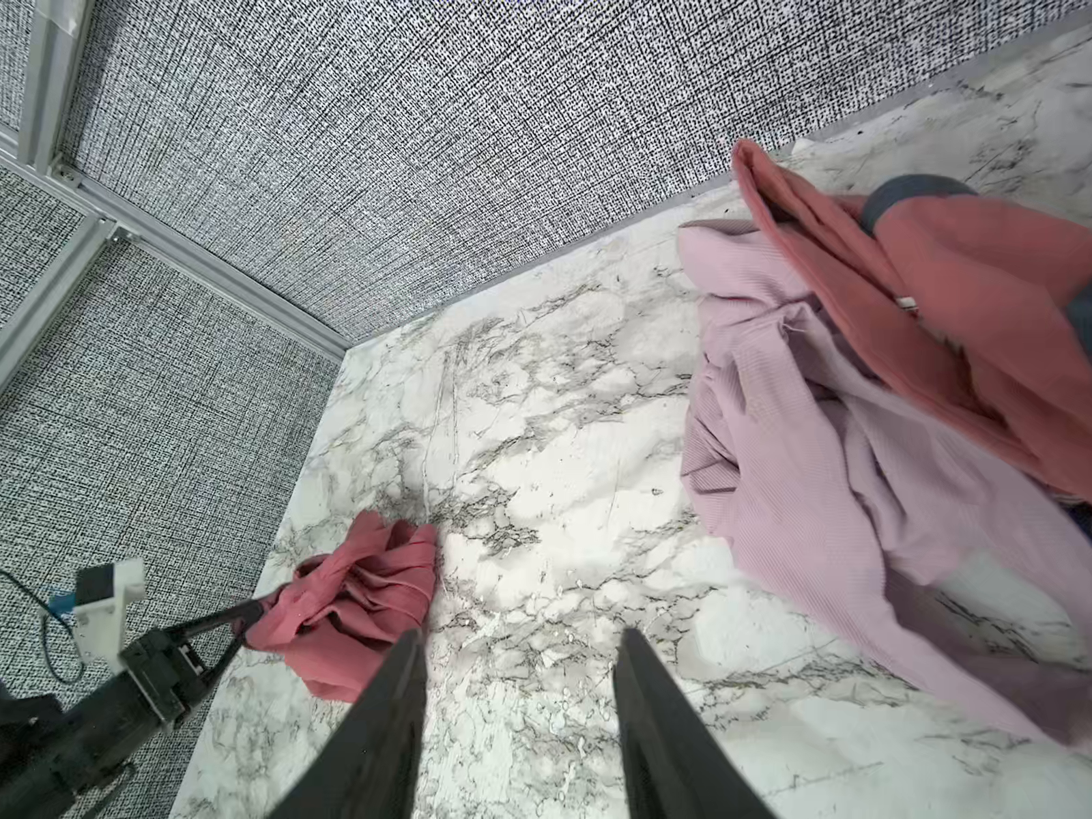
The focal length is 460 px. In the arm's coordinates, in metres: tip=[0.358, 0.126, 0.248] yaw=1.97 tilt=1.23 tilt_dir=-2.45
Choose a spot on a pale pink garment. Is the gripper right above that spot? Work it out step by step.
Pale pink garment: pixel (880, 497)
Going straight down, the gripper lands at: (800, 724)
Gap right in the image ~ 0.075 m
Gap up in the image ~ 0.072 m
Image right, in the arm's axes = (cos(yaw), sin(yaw)) = (cos(1.97), sin(1.97)) = (-0.389, 0.921)
Image up, in the arm's axes = (-sin(yaw), cos(yaw)) = (-0.921, -0.389)
Move = gap right * image right + gap up * image up = 0.075 * (-0.389, 0.921) + 0.072 * (-0.921, -0.389) = (-0.095, 0.041) m
Goal = tip + move = (0.358, 0.126) + (-0.095, 0.041) = (0.263, 0.167) m
Distance to move = sqrt((-0.095)**2 + 0.041**2) = 0.103 m
Lined up (within 0.02 m)? 0.103 >= 0.02, so no
